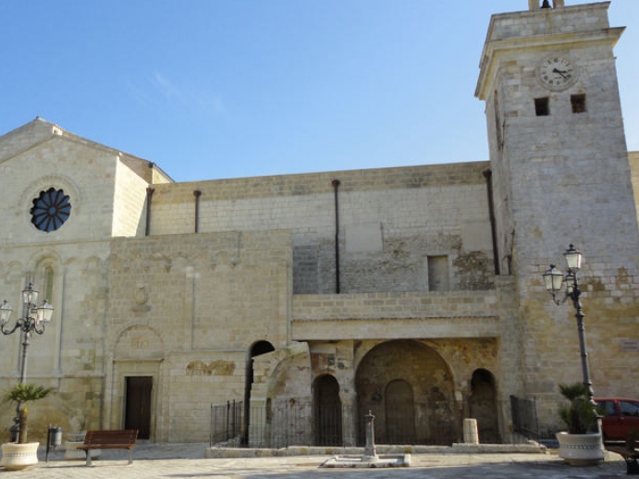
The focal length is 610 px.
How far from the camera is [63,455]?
53.7 feet

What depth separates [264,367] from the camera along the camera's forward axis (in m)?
18.9

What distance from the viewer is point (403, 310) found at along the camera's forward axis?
19417mm

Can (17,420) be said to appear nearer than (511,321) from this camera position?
Yes

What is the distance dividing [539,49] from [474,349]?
9.82m

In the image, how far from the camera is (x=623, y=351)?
58.3 feet

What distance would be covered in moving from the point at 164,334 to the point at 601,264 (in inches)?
544

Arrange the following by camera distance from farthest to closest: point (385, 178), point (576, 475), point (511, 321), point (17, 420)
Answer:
point (385, 178), point (511, 321), point (17, 420), point (576, 475)

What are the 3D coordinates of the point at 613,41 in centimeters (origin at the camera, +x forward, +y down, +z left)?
(1962, -621, -918)

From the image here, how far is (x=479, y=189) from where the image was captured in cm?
2261

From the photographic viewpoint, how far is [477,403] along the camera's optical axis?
2057cm

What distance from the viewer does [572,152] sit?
19.2m

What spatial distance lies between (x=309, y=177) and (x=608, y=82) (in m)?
10.6

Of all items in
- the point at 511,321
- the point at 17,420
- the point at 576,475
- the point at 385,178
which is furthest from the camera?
the point at 385,178

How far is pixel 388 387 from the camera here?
2137cm

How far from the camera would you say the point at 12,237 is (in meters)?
21.9

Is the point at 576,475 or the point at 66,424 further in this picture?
the point at 66,424

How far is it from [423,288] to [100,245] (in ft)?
38.1

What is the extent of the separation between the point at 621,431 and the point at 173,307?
44.5 feet

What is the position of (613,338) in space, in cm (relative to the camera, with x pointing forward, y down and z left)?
(1788, 284, -836)

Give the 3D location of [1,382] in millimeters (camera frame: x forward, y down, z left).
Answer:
(20705, 4991, 11098)

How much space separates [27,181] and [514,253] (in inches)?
691

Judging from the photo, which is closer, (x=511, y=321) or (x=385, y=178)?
(x=511, y=321)
